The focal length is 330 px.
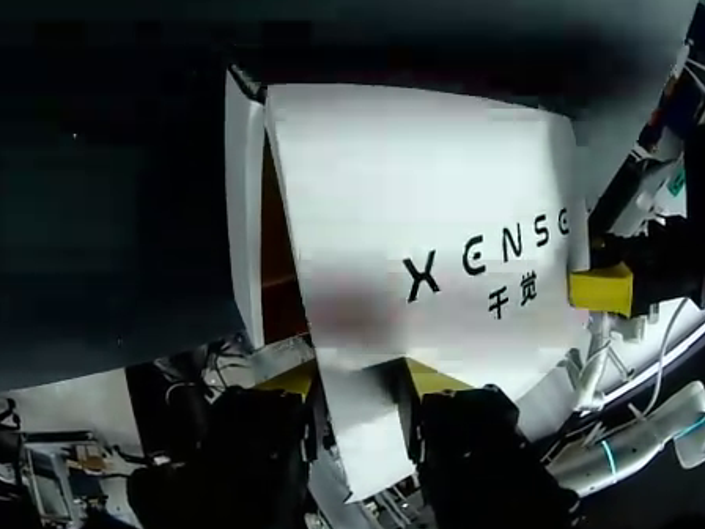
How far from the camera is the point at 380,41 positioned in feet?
0.396

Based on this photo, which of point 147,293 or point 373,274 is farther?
point 147,293

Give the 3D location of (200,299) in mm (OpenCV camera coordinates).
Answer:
(-96, 23, 194)

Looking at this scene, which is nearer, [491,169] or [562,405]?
[491,169]

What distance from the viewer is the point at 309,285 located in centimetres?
10.6

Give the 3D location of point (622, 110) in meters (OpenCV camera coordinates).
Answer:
(0.359, -0.197, 0.298)

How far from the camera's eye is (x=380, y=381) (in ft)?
0.405

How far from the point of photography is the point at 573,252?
0.554 feet

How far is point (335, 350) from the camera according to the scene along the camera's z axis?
0.373 ft

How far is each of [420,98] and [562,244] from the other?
0.119m

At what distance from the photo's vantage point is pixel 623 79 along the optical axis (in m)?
0.241

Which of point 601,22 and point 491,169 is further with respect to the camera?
point 601,22

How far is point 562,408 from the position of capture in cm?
420.7

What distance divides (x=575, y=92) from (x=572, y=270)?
174 mm

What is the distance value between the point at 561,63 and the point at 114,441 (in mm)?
3656

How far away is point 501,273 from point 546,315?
54mm

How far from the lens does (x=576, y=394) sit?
1.128 meters

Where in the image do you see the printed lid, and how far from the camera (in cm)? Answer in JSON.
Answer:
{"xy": [439, 216], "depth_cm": 12.3}
